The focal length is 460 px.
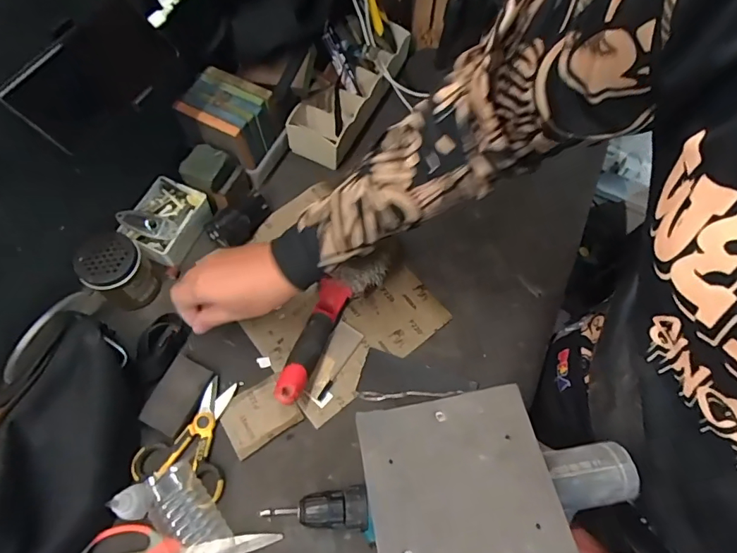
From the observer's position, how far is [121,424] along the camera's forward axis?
1.655 ft

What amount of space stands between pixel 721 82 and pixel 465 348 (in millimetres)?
441

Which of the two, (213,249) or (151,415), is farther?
(213,249)

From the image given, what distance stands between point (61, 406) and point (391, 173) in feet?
1.313

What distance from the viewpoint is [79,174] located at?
516 millimetres

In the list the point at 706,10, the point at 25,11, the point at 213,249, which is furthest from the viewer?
the point at 213,249

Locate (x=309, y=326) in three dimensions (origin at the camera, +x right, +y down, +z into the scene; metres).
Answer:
(-0.075, 0.063, 0.579)

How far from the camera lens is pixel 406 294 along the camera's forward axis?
63.2 cm

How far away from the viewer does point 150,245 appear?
591 millimetres

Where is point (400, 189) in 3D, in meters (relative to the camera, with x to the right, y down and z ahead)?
(0.030, -0.080, 0.420)

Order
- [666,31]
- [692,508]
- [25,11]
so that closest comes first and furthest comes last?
[666,31] → [692,508] → [25,11]

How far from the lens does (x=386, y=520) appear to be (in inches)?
10.28

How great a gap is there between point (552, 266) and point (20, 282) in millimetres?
672

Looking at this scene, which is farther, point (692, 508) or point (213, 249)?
point (213, 249)

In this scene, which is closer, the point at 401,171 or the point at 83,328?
the point at 401,171

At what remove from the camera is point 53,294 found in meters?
0.533

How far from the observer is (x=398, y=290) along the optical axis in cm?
63.4

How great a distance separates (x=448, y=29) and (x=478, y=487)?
703mm

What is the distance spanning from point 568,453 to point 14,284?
0.559 m

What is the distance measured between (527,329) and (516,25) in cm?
40.6

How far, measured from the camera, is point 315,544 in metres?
0.503

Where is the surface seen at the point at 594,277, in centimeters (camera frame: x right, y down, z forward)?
(50.1, 0.2, 101.4)

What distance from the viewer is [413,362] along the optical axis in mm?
594
